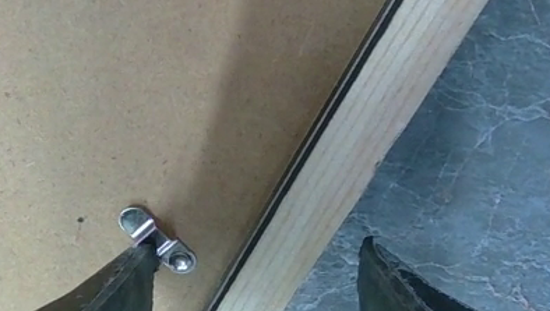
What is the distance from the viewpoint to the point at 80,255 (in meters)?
0.154

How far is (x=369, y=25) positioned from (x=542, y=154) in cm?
5.7

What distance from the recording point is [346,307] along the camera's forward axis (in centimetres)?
16.8

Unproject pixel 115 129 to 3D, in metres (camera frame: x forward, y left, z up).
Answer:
(0.142, 0.038, 0.006)

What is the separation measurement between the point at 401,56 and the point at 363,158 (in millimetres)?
23

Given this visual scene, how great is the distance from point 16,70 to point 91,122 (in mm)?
20

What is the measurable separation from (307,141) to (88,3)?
0.057 metres

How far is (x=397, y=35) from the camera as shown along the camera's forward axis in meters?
0.122

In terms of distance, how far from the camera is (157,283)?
0.156 m

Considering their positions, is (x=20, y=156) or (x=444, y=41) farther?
(x=20, y=156)

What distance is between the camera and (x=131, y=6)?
133 millimetres

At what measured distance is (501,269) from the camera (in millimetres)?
162

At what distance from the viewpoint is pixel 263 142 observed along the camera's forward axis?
0.143m

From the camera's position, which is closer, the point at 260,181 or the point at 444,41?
the point at 444,41

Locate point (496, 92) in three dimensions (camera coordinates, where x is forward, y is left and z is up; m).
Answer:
(0.147, -0.053, 0.015)

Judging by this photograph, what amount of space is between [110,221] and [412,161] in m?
0.077

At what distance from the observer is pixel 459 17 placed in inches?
4.74

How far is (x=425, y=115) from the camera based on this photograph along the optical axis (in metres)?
0.149

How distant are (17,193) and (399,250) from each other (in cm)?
10.0

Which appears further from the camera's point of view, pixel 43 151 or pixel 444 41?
pixel 43 151

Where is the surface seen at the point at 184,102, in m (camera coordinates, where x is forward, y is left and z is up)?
(0.140, 0.021, 0.012)
